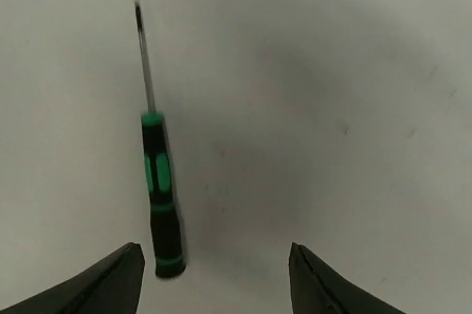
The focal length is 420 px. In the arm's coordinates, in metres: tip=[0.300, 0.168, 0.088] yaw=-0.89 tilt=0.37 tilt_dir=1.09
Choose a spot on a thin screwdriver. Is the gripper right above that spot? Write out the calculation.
Thin screwdriver: pixel (165, 226)
Spot straight below the gripper: (244, 161)
Error right in the picture ≈ -0.042 m
Error up in the picture ≈ -0.038 m
Picture right, in the arm's axes = (cos(yaw), sin(yaw)) = (cos(-0.89), sin(-0.89)) = (0.629, -0.777)
Picture up, in the arm's axes = (-sin(yaw), cos(yaw)) = (0.777, 0.629)
Move = error right × picture right + error up × picture up = -0.042 × (0.629, -0.777) + (-0.038) × (0.777, 0.629) = (-0.056, 0.009) m
Goal = tip + move = (0.300, 0.168) + (-0.056, 0.009) = (0.244, 0.177) m
Length of the move = √((-0.056)² + 0.009²) = 0.057 m
Lined up (within 0.02 m)? 0.057 ≥ 0.02, so no
